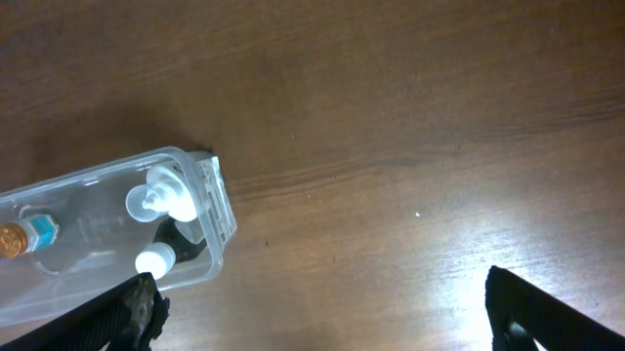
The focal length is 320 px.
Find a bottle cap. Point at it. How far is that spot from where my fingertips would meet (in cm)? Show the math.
Where the fingertips would meet: pixel (309, 290), depth: about 9.5 cm
Bottle cap: pixel (154, 261), depth: about 28.9 cm
Forward = object depth - fingertip depth = 28.9 - 9.5 = 19.4 cm
Right of the fingertips: about -14.2 cm
Down from the fingertips: about 4.5 cm
Total distance = sqrt(forward^2 + right^2 + down^2) = sqrt(19.4^2 + (-14.2)^2 + 4.5^2) = 24.5 cm
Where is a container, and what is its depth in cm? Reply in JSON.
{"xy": [53, 278], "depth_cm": 43.2}
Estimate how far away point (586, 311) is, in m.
0.382
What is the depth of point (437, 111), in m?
0.359
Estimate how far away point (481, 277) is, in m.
0.385
